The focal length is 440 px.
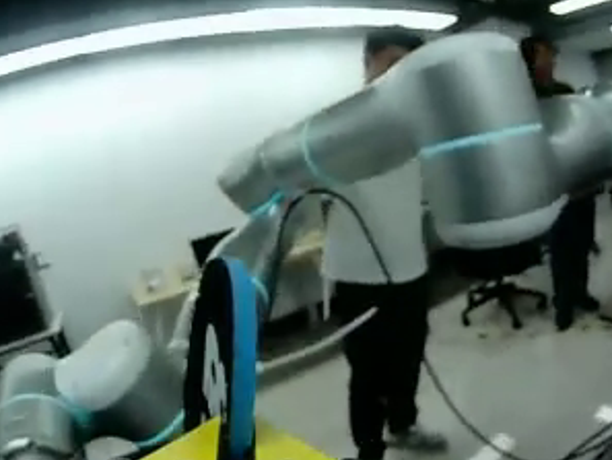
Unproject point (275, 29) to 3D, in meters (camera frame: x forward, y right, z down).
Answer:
(3.513, -0.221, -1.743)

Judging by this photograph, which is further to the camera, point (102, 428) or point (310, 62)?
point (310, 62)

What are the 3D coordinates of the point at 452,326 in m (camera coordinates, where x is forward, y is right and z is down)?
(2.848, 1.026, 0.649)

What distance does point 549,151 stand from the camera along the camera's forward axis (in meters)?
0.34

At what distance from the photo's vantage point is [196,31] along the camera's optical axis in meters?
2.92

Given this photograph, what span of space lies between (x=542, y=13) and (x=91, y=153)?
212.07 inches

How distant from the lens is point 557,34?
4.76 metres

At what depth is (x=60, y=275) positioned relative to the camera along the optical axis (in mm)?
2646

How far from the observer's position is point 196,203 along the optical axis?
314.0cm

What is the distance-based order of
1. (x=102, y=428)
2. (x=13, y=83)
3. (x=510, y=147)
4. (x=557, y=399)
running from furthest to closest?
(x=13, y=83) → (x=557, y=399) → (x=102, y=428) → (x=510, y=147)

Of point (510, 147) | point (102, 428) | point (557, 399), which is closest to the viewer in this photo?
point (510, 147)

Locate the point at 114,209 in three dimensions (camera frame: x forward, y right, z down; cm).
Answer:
(284.3, -133.4, -15.6)

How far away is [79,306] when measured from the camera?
106.51 inches

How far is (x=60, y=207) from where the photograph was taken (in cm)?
265.6

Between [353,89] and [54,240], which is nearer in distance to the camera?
[54,240]

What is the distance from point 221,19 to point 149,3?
1.770 feet

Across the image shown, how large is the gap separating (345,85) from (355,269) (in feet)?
9.14

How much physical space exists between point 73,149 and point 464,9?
13.532ft

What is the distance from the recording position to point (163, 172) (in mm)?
3023

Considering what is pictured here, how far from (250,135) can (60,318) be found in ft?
6.46

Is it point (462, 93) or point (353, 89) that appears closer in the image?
point (462, 93)

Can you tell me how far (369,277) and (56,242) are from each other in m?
2.27

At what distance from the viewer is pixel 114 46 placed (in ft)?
8.62
